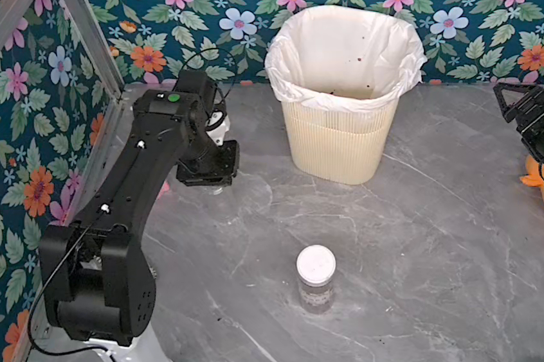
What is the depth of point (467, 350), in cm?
82.3
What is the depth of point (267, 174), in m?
1.056
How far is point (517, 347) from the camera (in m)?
0.828
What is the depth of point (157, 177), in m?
0.559
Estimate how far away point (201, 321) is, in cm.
85.7
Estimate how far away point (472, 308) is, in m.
0.872
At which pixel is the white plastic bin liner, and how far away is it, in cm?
(334, 57), 98.7 cm
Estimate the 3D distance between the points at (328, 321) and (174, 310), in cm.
28.5
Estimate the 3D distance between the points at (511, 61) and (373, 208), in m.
0.551
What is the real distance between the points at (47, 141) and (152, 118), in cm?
52.5
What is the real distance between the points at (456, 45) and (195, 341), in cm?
87.8
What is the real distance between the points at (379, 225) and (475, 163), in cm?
27.7
